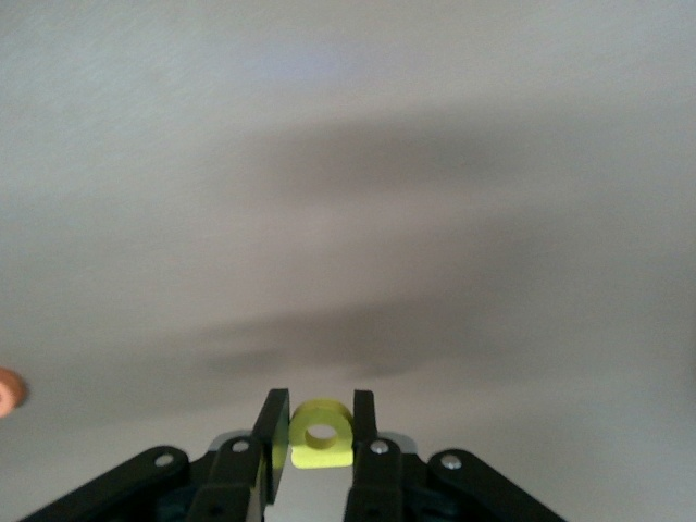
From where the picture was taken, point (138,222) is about seven inches away.
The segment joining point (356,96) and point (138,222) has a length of four inches.
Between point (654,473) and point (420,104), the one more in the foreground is point (420,104).
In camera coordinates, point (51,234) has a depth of seven inches.
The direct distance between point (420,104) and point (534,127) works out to two inches.
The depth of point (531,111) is seven inches.
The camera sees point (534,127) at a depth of seven inches.
